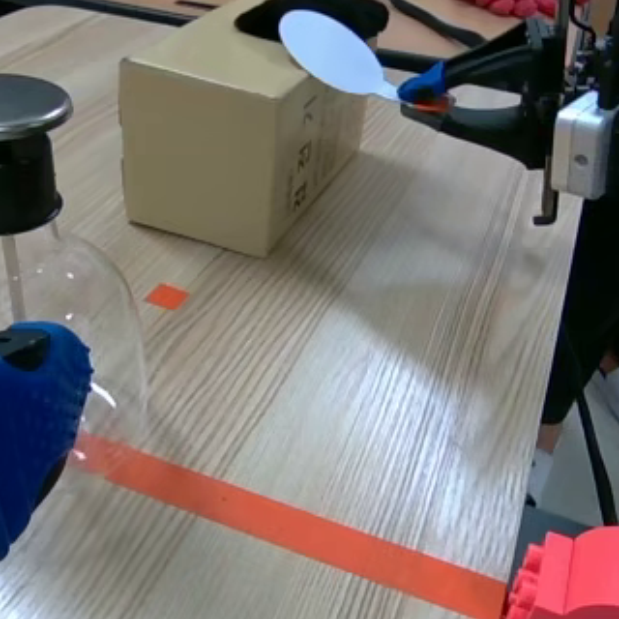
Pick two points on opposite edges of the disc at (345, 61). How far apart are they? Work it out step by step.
Physical size ≈ 8.4 cm
Opposite edges: (280, 18), (398, 96)
Size in the image = √((398 - 280)² + (96 - 18)²) = 141 px
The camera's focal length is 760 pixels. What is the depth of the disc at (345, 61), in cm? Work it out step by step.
Depth = focal length · physical size / size in the image = 760 · 8.4 / 141 = 45.3 cm
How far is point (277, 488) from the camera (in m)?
0.322
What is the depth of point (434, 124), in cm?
44.9
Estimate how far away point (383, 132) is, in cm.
61.3
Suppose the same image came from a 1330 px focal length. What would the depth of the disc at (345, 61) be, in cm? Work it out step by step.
Depth = focal length · physical size / size in the image = 1330 · 8.4 / 141 = 79.2 cm
